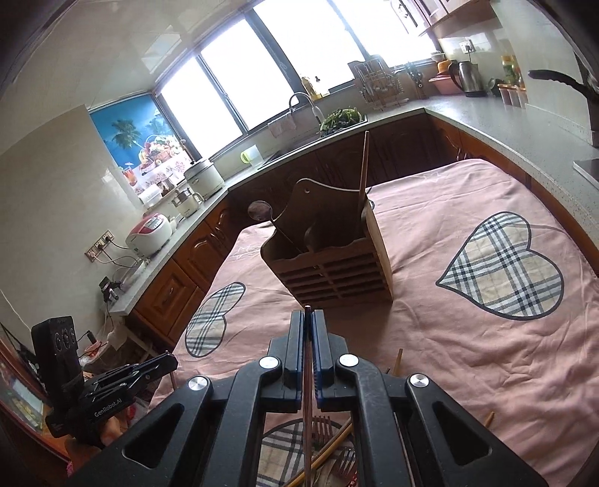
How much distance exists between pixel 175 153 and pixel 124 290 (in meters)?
1.621

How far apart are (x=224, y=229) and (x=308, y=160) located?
0.720 metres

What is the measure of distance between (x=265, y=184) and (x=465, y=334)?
1.487 meters

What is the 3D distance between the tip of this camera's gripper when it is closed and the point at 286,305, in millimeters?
283

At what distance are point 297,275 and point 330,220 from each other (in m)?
0.087

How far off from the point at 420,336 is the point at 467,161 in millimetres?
488

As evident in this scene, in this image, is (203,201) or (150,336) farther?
(203,201)

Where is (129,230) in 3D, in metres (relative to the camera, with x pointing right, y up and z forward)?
(-1.276, 0.189, 1.319)

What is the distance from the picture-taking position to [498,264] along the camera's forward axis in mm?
238

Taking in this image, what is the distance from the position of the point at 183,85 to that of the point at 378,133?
6.899 feet

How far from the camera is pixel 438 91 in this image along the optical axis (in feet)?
3.604

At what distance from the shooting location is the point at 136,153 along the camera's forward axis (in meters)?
1.537

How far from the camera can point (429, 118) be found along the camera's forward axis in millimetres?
927

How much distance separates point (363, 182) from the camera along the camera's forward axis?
0.266 metres

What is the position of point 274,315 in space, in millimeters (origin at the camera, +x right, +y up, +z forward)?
(-54, -104, 399)

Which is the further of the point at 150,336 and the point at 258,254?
the point at 150,336

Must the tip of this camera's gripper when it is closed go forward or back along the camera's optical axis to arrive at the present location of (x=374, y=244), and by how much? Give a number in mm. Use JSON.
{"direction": "forward", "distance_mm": 123}

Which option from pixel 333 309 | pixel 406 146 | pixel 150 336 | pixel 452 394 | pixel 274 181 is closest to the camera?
pixel 452 394

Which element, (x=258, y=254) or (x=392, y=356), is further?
(x=258, y=254)

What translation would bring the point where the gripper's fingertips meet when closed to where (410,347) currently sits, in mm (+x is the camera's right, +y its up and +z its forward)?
(125, -71, 111)

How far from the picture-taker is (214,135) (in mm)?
2060

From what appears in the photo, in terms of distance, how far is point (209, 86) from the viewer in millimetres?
1689

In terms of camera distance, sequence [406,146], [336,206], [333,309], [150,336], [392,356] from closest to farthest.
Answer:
1. [392,356]
2. [336,206]
3. [333,309]
4. [150,336]
5. [406,146]

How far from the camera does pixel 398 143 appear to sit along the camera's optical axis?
1124 millimetres

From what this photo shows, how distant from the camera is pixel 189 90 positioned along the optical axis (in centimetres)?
171.8

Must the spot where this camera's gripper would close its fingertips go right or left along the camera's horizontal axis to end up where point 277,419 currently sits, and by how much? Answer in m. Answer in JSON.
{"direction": "left", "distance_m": 0.035}

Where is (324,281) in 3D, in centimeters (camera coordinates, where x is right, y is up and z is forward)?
(2.8, -3.4, 31.2)
